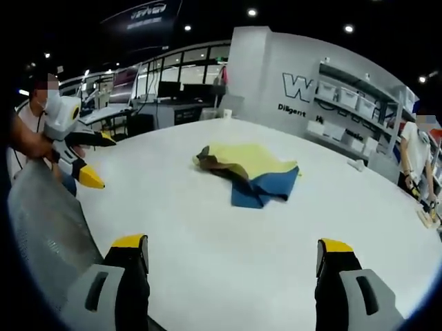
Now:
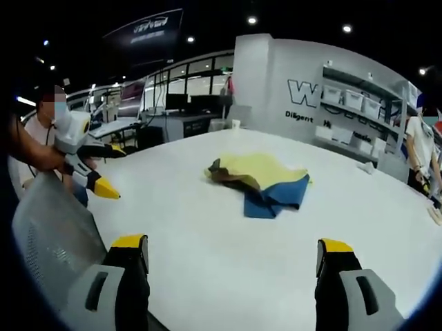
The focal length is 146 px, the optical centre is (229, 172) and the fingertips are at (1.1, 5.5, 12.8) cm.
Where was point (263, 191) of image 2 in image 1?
[251, 180]
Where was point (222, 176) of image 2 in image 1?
[211, 164]
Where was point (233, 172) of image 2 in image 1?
[221, 160]
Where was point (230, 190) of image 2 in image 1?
[218, 178]
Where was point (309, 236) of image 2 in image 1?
[298, 229]
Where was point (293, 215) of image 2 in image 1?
[282, 206]
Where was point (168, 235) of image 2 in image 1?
[156, 225]
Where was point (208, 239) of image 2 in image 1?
[195, 229]
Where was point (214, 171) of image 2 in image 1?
[202, 158]
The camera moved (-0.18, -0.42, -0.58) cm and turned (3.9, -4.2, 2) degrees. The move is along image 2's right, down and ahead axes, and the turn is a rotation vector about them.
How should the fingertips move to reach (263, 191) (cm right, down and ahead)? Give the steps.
Same point in image 1: (251, 180)
Lens distortion: small
With the camera's turn undone = (251, 180) rotated by (-3.9, 4.2, -2) degrees = (263, 189)
Disparity in y = 189 - 191 = -2 px, too small to triangulate
Estimated depth: about 32.6 cm
Right of the camera: about 7.8 cm
Down from the camera: about 4.3 cm
Offset = (right, down, depth) - fingertips = (7.8, 4.3, 32.6) - (1.1, 5.5, 12.8) = (6.7, -1.2, 19.8) cm
Between the fingers? no
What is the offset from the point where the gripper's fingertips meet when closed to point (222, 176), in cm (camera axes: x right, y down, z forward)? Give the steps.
Same point in image 1: (211, 164)
Lens distortion: small
With the camera's turn undone = (211, 164) rotated by (-3.9, 4.2, -2) degrees = (222, 174)
Disparity in y = 174 - 176 = -2 px, too small to triangulate
Estimated depth: about 38.2 cm
Right of the camera = (x - centre x) * depth / focal length = (222 - 229) * 38.2 / 146 = -1.8 cm
Down from the camera = (y - centre y) * depth / focal length = (176 - 172) * 38.2 / 146 = 1.0 cm
Offset = (right, down, depth) - fingertips = (-1.8, 1.0, 38.2) - (1.1, 5.5, 12.8) = (-2.9, -4.5, 25.4) cm
Between the fingers? no
